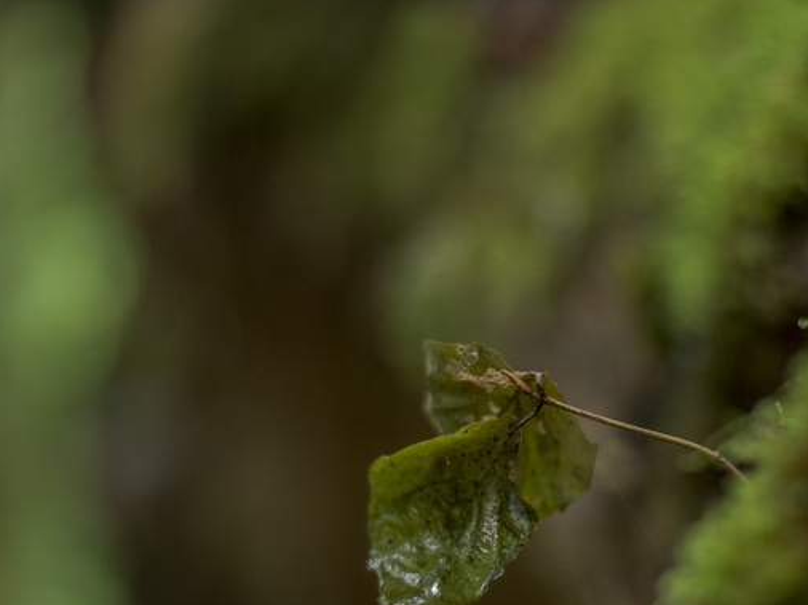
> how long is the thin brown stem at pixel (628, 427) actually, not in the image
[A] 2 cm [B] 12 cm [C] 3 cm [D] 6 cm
[C] 3 cm
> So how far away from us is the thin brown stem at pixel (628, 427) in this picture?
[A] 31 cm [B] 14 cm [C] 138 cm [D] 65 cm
[B] 14 cm
